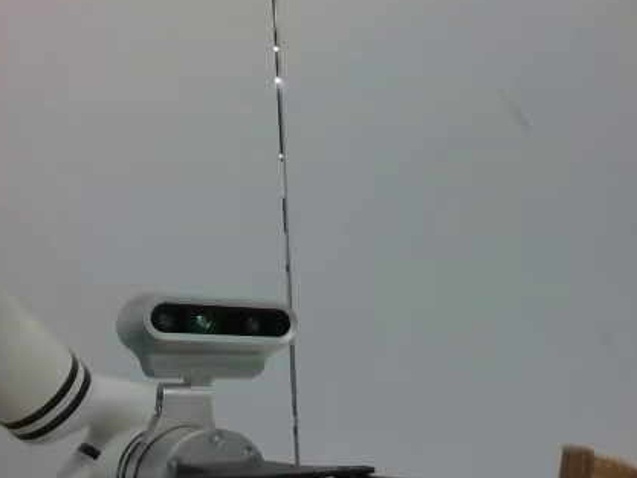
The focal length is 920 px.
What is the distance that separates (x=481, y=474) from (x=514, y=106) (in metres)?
0.36

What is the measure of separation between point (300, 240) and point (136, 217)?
0.15 m

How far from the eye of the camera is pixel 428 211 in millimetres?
889

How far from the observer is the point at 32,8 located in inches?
33.09

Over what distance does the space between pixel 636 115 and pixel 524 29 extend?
5.59 inches

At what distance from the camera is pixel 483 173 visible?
35.26 inches

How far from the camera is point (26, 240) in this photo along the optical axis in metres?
0.84

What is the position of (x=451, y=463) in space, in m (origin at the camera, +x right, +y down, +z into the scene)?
(0.130, 0.220, 0.895)

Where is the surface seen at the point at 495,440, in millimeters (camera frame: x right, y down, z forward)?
(174, 199, 899)

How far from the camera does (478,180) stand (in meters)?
0.90

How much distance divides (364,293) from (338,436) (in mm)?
139

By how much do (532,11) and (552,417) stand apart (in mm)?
402

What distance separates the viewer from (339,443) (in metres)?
0.88

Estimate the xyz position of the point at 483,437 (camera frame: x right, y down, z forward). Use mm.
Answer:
(162, 196, 898)

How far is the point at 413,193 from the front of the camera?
2.913ft

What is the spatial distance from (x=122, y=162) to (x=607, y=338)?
1.629 ft

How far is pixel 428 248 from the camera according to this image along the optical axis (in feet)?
2.92

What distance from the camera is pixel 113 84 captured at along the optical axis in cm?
85.1
